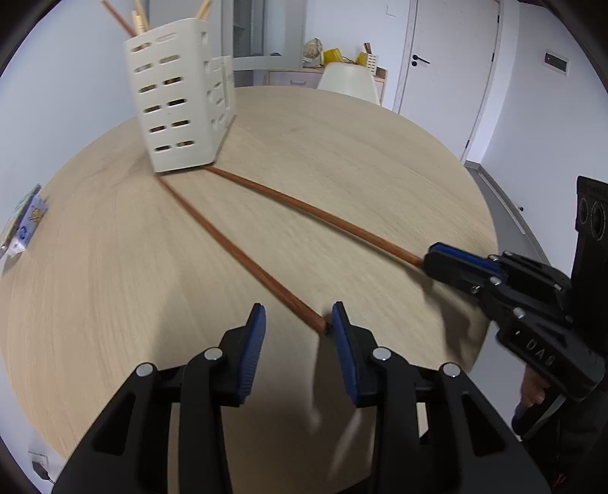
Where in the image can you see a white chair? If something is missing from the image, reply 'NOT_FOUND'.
<348, 82>

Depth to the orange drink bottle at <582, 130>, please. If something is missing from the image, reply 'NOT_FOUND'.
NOT_FOUND

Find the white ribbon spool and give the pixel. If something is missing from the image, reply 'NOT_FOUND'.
NOT_FOUND

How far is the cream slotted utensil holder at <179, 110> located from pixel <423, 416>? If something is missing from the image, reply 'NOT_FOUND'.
309 millimetres

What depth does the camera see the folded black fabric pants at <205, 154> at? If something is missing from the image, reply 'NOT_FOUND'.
NOT_FOUND

